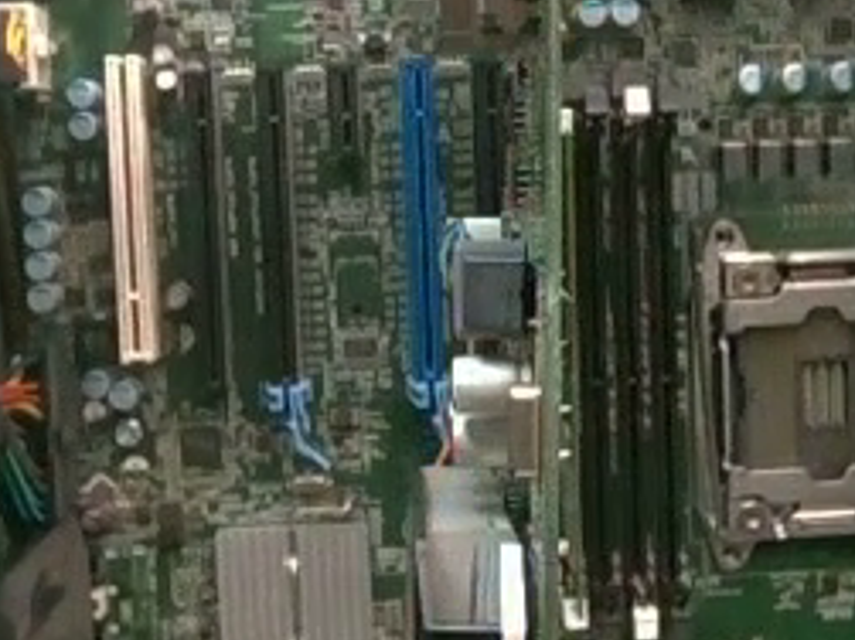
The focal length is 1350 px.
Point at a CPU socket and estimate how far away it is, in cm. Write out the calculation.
Location: (815, 365)
Opposite edges: (816, 254), (832, 537)
Apparent size = √((832 − 816)² + (537 − 254)²) = 283 px
Actual size ≈ 8.3 cm
Distance from the camera = focal length × actual size ÷ apparent size = 1350 × 8.3 ÷ 283 = 39.6 cm
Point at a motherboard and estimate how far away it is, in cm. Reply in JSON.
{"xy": [710, 222], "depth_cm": 39.0}
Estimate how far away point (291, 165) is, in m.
0.38
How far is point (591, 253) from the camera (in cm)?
38.6
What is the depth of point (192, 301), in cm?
38.6
